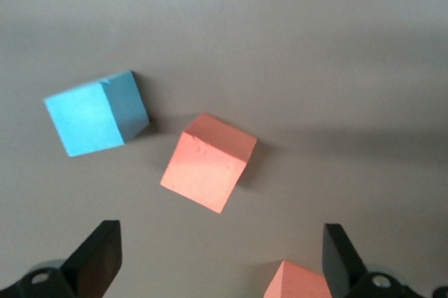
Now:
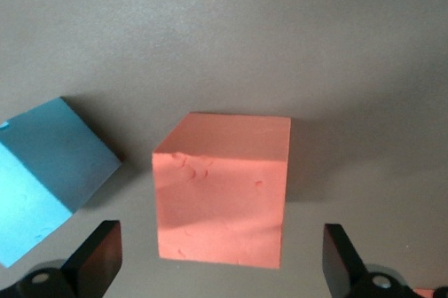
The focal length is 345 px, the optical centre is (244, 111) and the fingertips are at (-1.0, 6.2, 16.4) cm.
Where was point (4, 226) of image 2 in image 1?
[82, 134]
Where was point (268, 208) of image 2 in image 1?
[227, 182]
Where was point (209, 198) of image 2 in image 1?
[201, 165]
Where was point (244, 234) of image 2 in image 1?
[210, 190]
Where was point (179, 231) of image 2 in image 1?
[177, 174]
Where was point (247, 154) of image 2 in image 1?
[229, 151]
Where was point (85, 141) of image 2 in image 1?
[136, 103]
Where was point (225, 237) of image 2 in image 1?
[199, 187]
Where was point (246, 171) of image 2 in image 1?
[224, 159]
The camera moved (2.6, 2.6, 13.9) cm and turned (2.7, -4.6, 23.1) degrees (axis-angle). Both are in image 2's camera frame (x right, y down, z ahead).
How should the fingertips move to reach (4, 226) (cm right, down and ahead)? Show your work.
In image 1: (82, 134)
Lens distortion: small
Corrected for the turn = (82, 134) rotated by (-2.7, 4.6, -23.1) degrees = (137, 204)
Parallax in x = 137 - 4 = 133 px
Pixels from centre = 137 - 244 = -107 px
Depth = (focal length × move right - pixels from centre × move ahead) / parallax = (345 × 2.6 - (-107) × 13.9) / 133 = (897 - (-1487.3)) / 133 = 2384.3 / 133 = 17.9 cm
Right of the camera = (x - centre x) × depth / focal length = (4 - 244) × 17.9 / 345 = -12.5 cm
Down from the camera = (y - centre y) × depth / focal length = (226 - 111) × 17.9 / 345 = 6.0 cm
Offset = (right, down, depth) - fingertips = (-12.5, 6.0, 17.9) - (-1.0, 6.2, 16.4) = (-11.5, -0.2, 1.5) cm
Between the fingers? no
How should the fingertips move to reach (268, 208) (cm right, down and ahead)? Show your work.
In image 1: (227, 182)
Lens distortion: small, but the parallax is too slight for a reliable depth
Depth ≈ 15.7 cm
Right of the camera = (x - centre x) × depth / focal length = (268 - 244) × 15.7 / 345 = 1.1 cm
Down from the camera = (y - centre y) × depth / focal length = (208 - 111) × 15.7 / 345 = 4.4 cm
Offset = (right, down, depth) - fingertips = (1.1, 4.4, 15.7) - (-1.0, 6.2, 16.4) = (2.1, -1.8, -0.7) cm
Between the fingers? maybe
